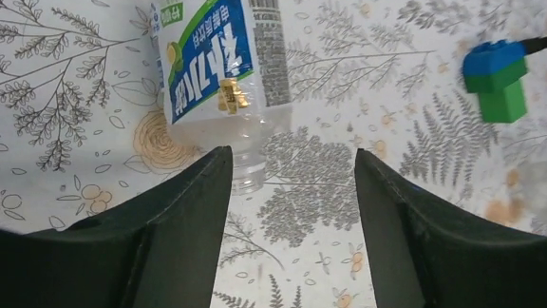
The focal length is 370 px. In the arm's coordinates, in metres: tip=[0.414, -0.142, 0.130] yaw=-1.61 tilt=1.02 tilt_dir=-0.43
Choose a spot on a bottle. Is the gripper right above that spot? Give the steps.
Bottle: pixel (214, 0)
Where the gripper would land: (239, 149)
Error right in the image ≈ -0.018 m
Error up in the image ≈ 0.074 m
Image right, in the arm's axes = (cos(yaw), sin(yaw)) = (cos(-1.61), sin(-1.61)) = (-0.039, -0.999)
Image up, in the arm's axes = (-sin(yaw), cos(yaw)) = (0.999, -0.039)
Move = error right × image right + error up × image up = -0.018 × (-0.039, -0.999) + 0.074 × (0.999, -0.039) = (0.075, 0.015) m
New position = tip + move = (0.414, -0.142) + (0.075, 0.015) = (0.489, -0.127) m
Length of the move = √(0.075² + 0.015²) = 0.076 m
Lined up (within 0.02 m)? 0.076 ≥ 0.02, so no
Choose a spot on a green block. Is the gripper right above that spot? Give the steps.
Green block: pixel (503, 106)
Where the gripper would land: (239, 149)
Error right in the image ≈ 0.297 m
Error up in the image ≈ 0.034 m
Image right, in the arm's axes = (cos(yaw), sin(yaw)) = (cos(-1.61), sin(-1.61)) = (-0.039, -0.999)
Image up, in the arm's axes = (-sin(yaw), cos(yaw)) = (0.999, -0.039)
Move = error right × image right + error up × image up = 0.297 × (-0.039, -0.999) + 0.034 × (0.999, -0.039) = (0.022, -0.298) m
New position = tip + move = (0.414, -0.142) + (0.022, -0.298) = (0.436, -0.440) m
Length of the move = √(0.022² + (-0.298)²) = 0.299 m
Lined up (within 0.02 m)? 0.299 ≥ 0.02, so no
